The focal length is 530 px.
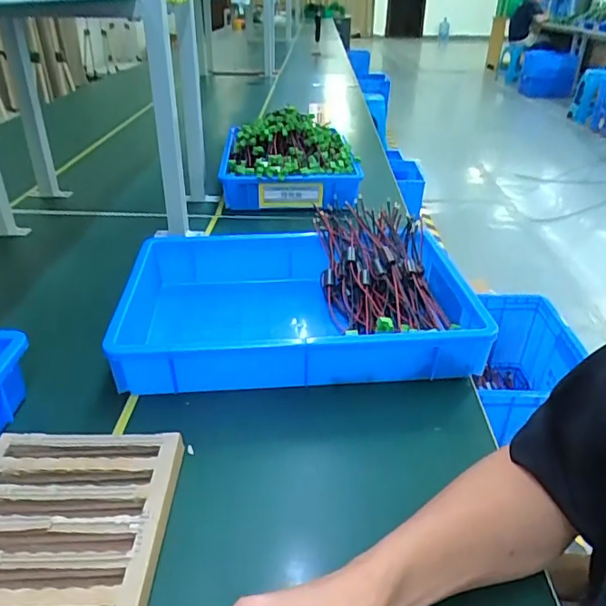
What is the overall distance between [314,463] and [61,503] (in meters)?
0.229

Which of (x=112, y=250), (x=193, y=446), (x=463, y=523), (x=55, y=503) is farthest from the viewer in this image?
(x=112, y=250)

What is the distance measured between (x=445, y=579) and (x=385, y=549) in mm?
47

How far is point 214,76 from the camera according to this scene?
1560 millimetres

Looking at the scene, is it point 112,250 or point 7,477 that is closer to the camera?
point 7,477

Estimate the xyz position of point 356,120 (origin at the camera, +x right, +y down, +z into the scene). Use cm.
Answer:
(16.6, -56.2, 163.5)

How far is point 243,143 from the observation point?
3.291 ft

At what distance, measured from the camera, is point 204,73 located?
4.946 feet

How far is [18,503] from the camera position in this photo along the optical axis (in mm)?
450

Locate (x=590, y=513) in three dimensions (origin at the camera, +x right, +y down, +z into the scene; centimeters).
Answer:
(20.8, 15.3, 38.5)

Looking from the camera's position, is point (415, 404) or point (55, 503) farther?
point (415, 404)

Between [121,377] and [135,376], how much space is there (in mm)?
15

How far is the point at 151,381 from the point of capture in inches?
22.44

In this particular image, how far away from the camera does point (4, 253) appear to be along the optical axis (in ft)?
2.846

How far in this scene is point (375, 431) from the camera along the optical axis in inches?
21.83

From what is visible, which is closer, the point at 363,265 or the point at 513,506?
the point at 513,506

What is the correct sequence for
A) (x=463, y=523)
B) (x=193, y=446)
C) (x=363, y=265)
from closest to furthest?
(x=463, y=523)
(x=193, y=446)
(x=363, y=265)

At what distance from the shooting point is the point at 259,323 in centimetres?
72.3

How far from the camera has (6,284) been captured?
2.821 ft

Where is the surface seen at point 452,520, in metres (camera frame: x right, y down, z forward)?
(0.108, 0.157, 0.385)

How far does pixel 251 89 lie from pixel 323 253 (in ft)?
3.518

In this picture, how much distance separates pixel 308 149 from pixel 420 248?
1.157 feet

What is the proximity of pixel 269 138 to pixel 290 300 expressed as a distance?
37.1 centimetres
